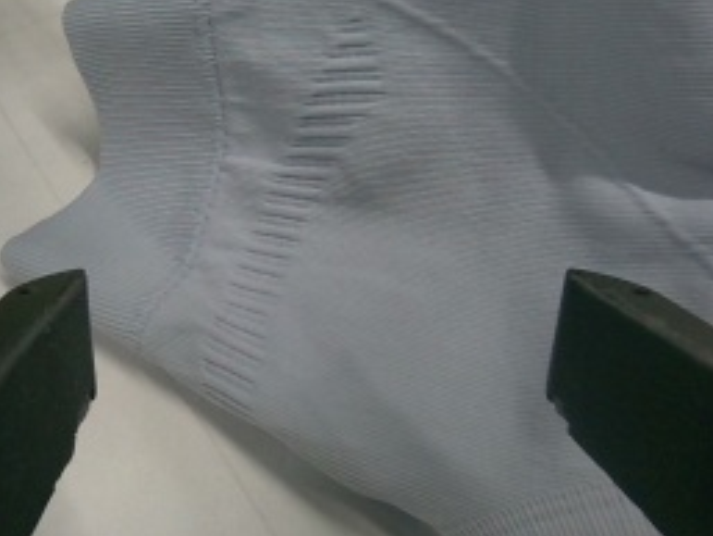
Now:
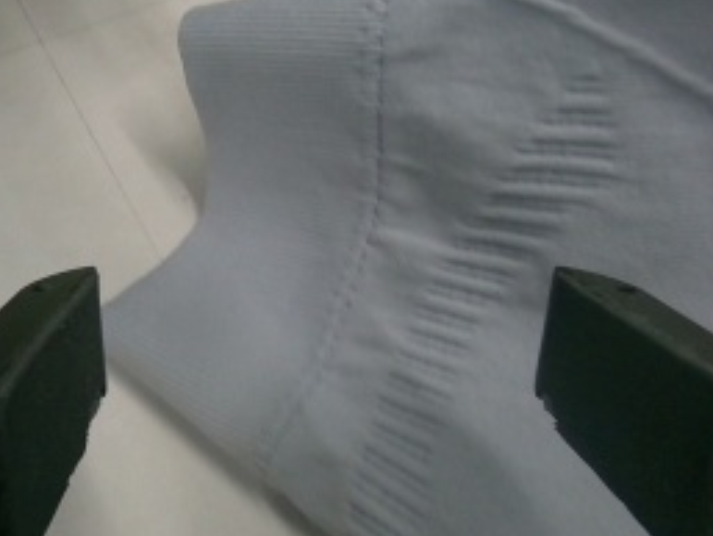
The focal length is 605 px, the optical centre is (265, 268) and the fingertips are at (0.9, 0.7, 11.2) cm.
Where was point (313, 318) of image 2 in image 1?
[180, 232]
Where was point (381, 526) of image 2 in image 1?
[227, 371]
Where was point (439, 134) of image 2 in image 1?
[259, 75]
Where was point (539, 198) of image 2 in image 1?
[334, 115]
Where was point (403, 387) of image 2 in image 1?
[248, 274]
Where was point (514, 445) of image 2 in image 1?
[327, 303]
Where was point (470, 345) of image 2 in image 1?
[298, 238]
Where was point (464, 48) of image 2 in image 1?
[267, 6]
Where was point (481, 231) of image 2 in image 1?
[299, 148]
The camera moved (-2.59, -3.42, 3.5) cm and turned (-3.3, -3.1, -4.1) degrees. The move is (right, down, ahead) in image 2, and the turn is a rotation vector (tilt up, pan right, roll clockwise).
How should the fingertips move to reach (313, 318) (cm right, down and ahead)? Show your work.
Match in image 1: (180, 232)
Lens distortion: small
Without the rotation = (180, 232) rotated by (3.3, 3.1, 4.1) degrees = (217, 192)
Shift in y = 192 - 318 = -126 px
Pixels from centre = 192 - 268 = -76 px
Depth = (focal length · move down - pixels from centre · move ahead) / shift = (605 · (-3.42) - (-76) · 3.5) / (-126) = (-2069.1 - (-266)) / (-126) = -1803.1 / (-126) = 14.3 cm
Right of the camera = (x - centre x) · depth / focal length = (313 - 265) · 14.3 / 605 = 1.1 cm
Down from the camera = (y - centre y) · depth / focal length = (318 - 268) · 14.3 / 605 = 1.2 cm
Offset = (right, down, depth) - fingertips = (1.1, 1.2, 14.3) - (0.9, 0.7, 11.2) = (0.2, 0.5, 3.1) cm
Between the fingers? no
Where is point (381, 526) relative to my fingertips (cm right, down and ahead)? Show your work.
Match in image 1: (227, 371)
Lens distortion: small
Without the rotation = (227, 371) rotated by (3.3, 3.1, 4.1) degrees = (254, 334)
Shift in y = 334 - 526 = -192 px
Pixels from centre = 334 - 268 = 66 px
Depth = (focal length · move down - pixels from centre · move ahead) / shift = (605 · (-3.42) - 66 · 3.5) / (-192) = (-2069.1 - 231) / (-192) = -2300.1 / (-192) = 12.0 cm
Right of the camera = (x - centre x) · depth / focal length = (381 - 265) · 12.0 / 605 = 2.3 cm
Down from the camera = (y - centre y) · depth / focal length = (526 - 268) · 12.0 / 605 = 5.1 cm
Offset = (right, down, depth) - fingertips = (2.3, 5.1, 12.0) - (0.9, 0.7, 11.2) = (1.4, 4.4, 0.8) cm
Between the fingers? no
